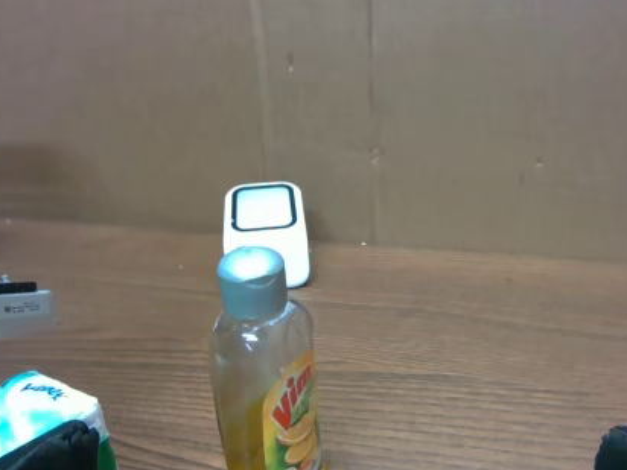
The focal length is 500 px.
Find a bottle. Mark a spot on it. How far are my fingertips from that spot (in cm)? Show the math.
Where the fingertips would meet: at (361, 449), depth ≈ 9.5 cm
Bottle: at (264, 370), depth ≈ 23.4 cm
Ahead = object depth - fingertip depth = 23.4 - 9.5 = 13.9 cm
Right of the fingertips ≈ -4.6 cm
Down from the fingertips ≈ 1.3 cm
Total distance = sqrt(ahead^2 + right^2 + down^2) = sqrt(13.9^2 + (-4.6)^2 + 1.3^2) = 14.7 cm
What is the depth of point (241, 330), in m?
0.234
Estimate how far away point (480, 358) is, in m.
0.425
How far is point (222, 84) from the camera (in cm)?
62.2
